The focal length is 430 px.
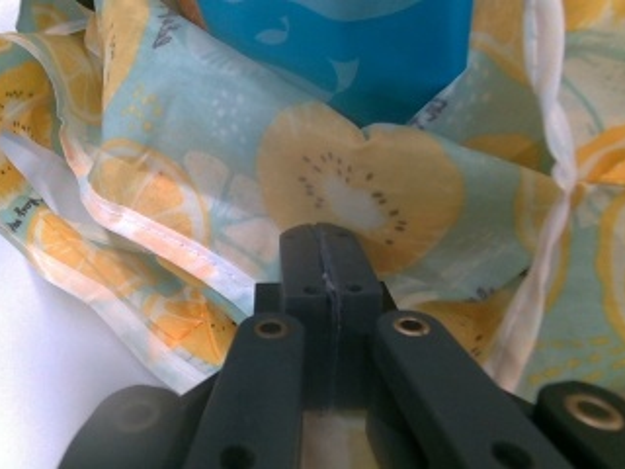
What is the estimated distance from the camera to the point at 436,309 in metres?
0.099

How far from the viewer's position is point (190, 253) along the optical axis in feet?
0.380

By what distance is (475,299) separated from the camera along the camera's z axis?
0.097 m

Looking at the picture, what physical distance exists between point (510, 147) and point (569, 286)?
3.0cm

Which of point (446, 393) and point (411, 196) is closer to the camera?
point (446, 393)

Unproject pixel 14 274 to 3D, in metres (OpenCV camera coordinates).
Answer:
(-0.122, 0.016, 0.163)

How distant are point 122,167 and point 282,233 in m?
0.057

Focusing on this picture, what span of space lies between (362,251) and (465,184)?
0.025 metres

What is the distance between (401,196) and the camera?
0.306ft

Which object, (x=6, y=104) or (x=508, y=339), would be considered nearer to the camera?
(x=508, y=339)

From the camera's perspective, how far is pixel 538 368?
3.62 inches

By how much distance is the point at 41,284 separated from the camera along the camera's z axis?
0.515 ft

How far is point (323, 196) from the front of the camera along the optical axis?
0.101m

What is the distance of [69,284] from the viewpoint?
0.421 feet

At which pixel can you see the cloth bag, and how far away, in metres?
(352,186), 0.096 metres

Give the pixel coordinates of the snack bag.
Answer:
(352,47)

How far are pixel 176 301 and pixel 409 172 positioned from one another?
0.077 m

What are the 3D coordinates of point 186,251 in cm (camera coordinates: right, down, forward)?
(-3.5, 0.5, 11.6)

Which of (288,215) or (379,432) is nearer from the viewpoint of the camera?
(379,432)
